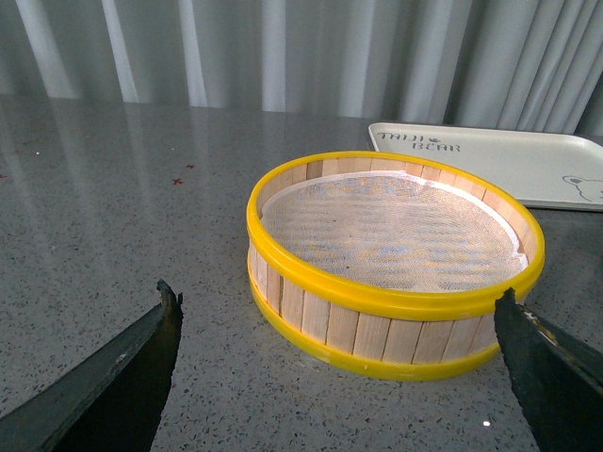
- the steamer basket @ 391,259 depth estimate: 11.5 inches
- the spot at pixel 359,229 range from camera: 12.9 inches
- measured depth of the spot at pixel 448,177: 14.2 inches
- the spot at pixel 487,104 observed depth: 27.7 inches
